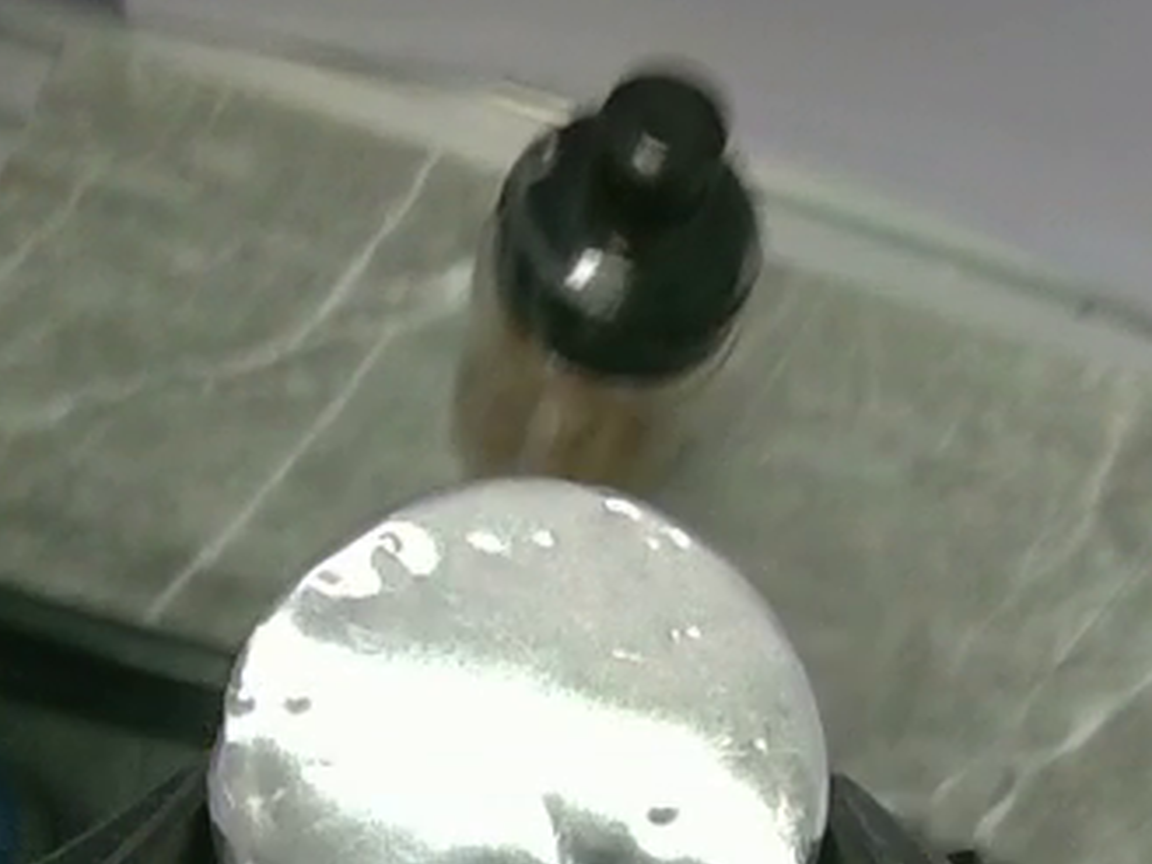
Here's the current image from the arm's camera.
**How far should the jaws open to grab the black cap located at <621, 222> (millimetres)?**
roughly 55mm

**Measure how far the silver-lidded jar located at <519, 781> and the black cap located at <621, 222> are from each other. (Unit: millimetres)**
roughly 188mm

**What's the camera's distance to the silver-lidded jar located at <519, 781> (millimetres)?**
roughly 119mm

